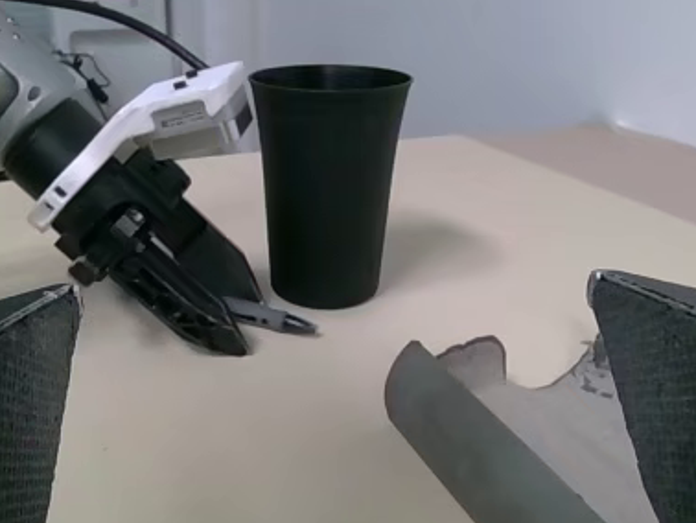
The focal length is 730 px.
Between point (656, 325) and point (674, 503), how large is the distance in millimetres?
20

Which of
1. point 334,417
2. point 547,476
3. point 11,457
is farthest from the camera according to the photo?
point 334,417

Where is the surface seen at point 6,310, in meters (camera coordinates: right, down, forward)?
(-0.038, 0.005, 0.078)

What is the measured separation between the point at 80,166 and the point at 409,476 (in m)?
0.19

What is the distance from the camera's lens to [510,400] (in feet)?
1.01

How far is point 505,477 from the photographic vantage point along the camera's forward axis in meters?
0.23

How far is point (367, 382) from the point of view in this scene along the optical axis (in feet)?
1.05

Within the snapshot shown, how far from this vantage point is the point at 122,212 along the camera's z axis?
1.034ft

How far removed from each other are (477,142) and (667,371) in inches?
26.49

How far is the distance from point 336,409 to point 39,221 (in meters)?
0.15

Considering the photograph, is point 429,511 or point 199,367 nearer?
point 429,511

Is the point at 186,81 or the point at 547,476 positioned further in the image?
the point at 186,81

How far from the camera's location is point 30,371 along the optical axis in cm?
7.9

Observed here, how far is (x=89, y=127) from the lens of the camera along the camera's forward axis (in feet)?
1.08

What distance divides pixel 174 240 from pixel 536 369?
0.17 m

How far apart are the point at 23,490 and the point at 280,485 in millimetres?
189

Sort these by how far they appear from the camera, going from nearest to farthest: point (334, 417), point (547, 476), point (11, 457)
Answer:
point (11, 457) < point (547, 476) < point (334, 417)

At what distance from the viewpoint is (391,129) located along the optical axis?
0.36 metres

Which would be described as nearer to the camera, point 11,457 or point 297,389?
point 11,457

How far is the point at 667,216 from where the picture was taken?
541mm

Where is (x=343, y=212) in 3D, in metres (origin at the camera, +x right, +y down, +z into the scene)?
(-0.003, -0.024, 0.362)

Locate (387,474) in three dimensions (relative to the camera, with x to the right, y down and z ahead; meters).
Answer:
(0.014, 0.077, 0.265)

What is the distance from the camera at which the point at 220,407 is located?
0.30 metres
